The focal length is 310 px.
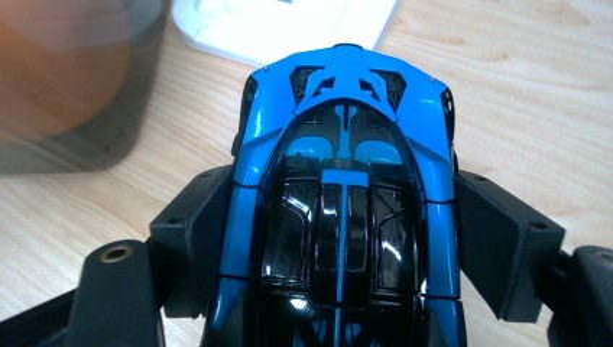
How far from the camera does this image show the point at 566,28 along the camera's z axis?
24.1 cm

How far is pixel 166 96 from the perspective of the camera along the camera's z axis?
8.98 inches

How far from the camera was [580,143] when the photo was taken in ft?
0.656

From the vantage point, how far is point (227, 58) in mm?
241

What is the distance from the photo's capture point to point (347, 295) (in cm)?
7.5

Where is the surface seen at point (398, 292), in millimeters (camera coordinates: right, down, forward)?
(23, 29, 76)

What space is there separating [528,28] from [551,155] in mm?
113

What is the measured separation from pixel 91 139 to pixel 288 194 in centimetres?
16.3

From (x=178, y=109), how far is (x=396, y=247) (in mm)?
194

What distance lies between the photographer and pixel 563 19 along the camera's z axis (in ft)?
0.803

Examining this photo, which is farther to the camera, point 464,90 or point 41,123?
point 464,90

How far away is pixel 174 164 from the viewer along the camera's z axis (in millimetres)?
205

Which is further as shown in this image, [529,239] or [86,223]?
[86,223]

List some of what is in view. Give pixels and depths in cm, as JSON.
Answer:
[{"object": "toy car", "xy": [344, 188], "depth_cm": 8.2}]

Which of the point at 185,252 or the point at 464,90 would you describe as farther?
the point at 464,90

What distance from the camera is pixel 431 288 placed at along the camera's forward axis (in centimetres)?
7.6

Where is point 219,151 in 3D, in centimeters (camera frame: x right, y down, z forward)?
(-5.7, -1.5, 20.8)
